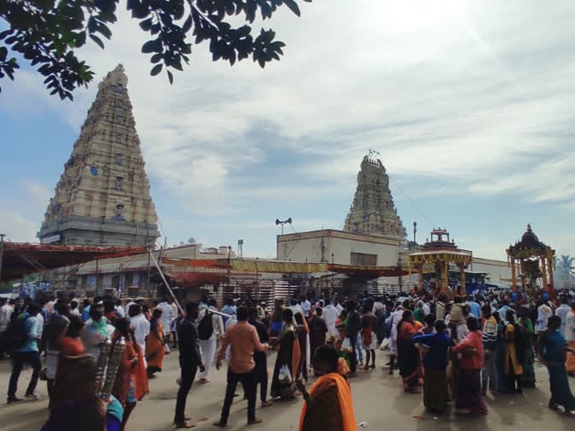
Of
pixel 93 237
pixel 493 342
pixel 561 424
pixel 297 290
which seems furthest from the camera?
pixel 93 237

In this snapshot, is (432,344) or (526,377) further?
(526,377)

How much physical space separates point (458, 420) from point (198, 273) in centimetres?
1377

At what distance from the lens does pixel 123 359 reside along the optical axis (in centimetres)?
468

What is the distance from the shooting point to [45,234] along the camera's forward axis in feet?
132

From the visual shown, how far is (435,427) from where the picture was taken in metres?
5.84

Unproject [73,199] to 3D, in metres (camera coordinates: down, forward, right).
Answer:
(-1.41, 37.55, -18.66)

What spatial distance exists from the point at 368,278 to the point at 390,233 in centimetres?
2688

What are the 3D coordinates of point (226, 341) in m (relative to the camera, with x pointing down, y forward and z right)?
(1.76, 5.93, -0.84)

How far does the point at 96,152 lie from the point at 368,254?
2617 cm

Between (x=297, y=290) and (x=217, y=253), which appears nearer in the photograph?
(x=297, y=290)

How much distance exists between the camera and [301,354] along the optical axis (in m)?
7.70

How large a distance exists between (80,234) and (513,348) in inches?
1457

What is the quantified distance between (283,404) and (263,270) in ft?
44.7

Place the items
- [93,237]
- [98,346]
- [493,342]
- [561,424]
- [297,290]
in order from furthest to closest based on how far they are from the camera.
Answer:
[93,237]
[297,290]
[493,342]
[561,424]
[98,346]

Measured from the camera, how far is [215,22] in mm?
3926

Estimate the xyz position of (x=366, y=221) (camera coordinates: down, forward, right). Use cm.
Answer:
(79, 5408, 1015)

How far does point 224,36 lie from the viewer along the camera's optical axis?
401cm

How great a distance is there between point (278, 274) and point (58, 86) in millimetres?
24354

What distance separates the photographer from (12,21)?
3.87 metres

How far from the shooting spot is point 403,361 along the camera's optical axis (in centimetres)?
798

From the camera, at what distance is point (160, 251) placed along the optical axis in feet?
62.3

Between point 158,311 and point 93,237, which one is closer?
point 158,311
